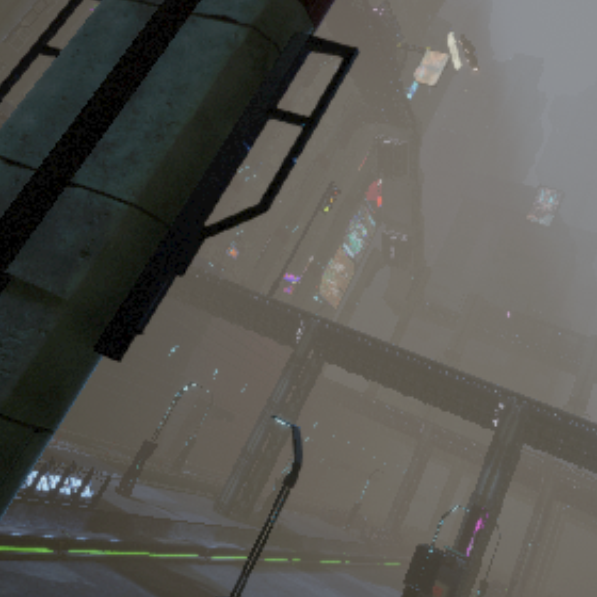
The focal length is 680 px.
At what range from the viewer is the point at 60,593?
23434 millimetres

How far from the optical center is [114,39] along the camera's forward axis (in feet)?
23.0

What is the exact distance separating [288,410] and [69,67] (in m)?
40.0

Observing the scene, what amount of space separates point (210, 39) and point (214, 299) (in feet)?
135

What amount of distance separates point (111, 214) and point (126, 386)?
157 ft

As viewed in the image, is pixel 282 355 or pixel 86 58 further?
pixel 282 355

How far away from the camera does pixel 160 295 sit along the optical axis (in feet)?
20.0

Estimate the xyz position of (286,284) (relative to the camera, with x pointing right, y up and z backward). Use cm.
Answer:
(-81, 201, -7974)

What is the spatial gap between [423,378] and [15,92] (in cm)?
3243

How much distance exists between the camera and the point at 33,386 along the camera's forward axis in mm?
5965

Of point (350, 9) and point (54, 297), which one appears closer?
point (54, 297)

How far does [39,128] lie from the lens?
687 centimetres

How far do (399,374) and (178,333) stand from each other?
20492mm

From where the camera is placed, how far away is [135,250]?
614 cm

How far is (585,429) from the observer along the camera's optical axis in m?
35.4

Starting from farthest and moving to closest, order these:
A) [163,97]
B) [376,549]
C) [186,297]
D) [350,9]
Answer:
[376,549] > [350,9] > [186,297] > [163,97]

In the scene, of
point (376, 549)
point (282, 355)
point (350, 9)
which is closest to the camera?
point (350, 9)

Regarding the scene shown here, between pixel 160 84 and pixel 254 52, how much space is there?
90 centimetres

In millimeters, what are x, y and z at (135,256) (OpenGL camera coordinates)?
(-1298, 399, -6151)

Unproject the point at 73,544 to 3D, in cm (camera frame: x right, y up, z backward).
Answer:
(-725, -811, -2722)

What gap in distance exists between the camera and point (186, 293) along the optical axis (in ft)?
159

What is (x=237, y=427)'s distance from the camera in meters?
67.0

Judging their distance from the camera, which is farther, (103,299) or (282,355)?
(282,355)
